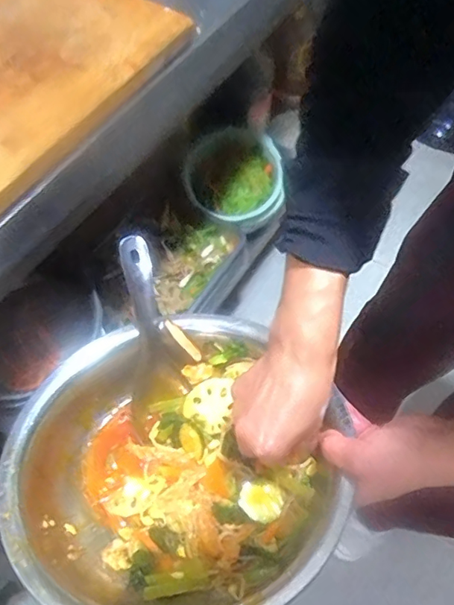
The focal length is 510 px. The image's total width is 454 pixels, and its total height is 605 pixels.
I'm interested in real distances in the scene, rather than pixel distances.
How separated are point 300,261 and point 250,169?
0.915 meters

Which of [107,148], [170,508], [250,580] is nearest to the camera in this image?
[250,580]

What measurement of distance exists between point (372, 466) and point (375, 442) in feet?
0.060

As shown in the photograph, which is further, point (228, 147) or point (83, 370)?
point (228, 147)

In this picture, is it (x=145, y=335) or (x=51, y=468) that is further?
(x=145, y=335)

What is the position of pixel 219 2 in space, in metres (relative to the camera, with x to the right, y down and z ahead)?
(-0.009, -0.371, 0.684)

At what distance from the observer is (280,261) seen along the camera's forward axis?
1.470 m

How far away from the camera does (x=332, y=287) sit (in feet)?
1.170

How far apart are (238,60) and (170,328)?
44.5 centimetres

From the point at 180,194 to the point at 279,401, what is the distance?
935 millimetres

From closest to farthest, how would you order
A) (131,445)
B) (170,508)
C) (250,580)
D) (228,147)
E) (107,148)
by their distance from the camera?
(250,580) < (170,508) < (131,445) < (107,148) < (228,147)

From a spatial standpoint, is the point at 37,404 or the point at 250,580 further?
the point at 37,404

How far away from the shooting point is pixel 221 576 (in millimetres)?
390

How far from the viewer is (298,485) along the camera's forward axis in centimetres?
42.5

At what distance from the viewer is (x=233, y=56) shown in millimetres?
730

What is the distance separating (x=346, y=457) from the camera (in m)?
0.374

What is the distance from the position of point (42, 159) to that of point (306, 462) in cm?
37.3

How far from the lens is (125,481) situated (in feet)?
1.524

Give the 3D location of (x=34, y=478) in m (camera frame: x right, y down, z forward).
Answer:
(-0.165, 0.153, 0.431)

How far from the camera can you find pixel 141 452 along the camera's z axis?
480 mm

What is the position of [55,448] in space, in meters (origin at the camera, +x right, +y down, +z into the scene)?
(-0.155, 0.134, 0.458)

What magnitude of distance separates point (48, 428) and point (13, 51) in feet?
1.333

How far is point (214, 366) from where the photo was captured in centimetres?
50.6
